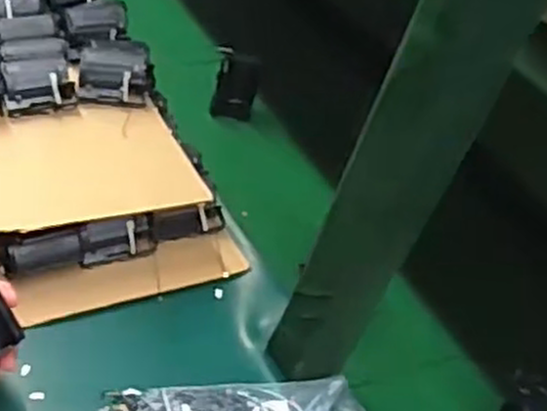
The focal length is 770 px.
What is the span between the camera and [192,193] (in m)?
0.681

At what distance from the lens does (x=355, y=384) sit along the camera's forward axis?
689 millimetres

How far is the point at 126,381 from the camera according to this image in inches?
23.48

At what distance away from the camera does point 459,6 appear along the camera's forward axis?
42.9 centimetres

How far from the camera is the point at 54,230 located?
2.040 ft

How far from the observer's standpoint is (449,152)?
48.2cm

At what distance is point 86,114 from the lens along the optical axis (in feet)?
2.434

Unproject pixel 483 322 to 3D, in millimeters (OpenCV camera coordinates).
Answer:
(193, 117, 825)

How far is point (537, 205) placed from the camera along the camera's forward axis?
0.855 meters

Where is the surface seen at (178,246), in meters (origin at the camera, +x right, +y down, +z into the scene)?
(-0.088, 0.037, 0.696)

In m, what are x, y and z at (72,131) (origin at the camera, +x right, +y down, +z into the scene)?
(-0.192, -0.071, 0.721)

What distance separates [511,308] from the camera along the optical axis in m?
0.830
